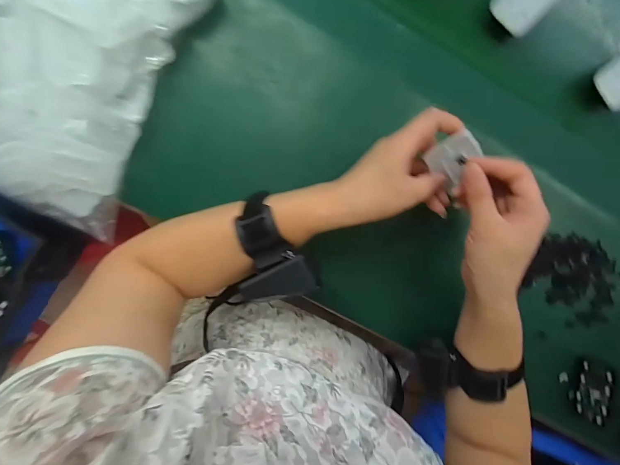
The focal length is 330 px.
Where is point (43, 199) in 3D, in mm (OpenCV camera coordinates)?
(-247, -31, 325)

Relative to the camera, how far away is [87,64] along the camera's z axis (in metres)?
0.29

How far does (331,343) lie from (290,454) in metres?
0.18

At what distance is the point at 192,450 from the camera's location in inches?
6.91

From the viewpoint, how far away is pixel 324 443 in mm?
235

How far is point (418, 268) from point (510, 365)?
0.12 meters

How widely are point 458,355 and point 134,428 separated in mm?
277

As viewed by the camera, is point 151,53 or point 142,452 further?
point 151,53

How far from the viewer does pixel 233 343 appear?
379mm

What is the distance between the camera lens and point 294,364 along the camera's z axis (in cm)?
27.3

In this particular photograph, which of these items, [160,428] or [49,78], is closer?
[160,428]

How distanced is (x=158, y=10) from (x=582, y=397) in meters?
0.59

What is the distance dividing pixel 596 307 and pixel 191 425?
0.43m

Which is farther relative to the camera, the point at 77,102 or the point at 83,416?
the point at 77,102

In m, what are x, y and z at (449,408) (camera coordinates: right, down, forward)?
(0.153, 0.192, 0.347)

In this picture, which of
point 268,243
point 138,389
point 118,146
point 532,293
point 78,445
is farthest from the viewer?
point 532,293

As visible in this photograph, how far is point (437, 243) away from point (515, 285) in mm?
90

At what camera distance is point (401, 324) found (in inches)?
13.88

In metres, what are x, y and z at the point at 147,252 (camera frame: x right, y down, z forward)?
(-0.135, 0.017, 0.286)

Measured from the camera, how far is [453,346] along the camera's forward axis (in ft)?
1.06

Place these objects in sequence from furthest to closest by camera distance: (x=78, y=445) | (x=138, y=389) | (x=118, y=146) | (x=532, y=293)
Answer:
(x=532, y=293)
(x=118, y=146)
(x=138, y=389)
(x=78, y=445)

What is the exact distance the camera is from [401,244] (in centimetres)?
36.2

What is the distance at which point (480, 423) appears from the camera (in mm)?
320
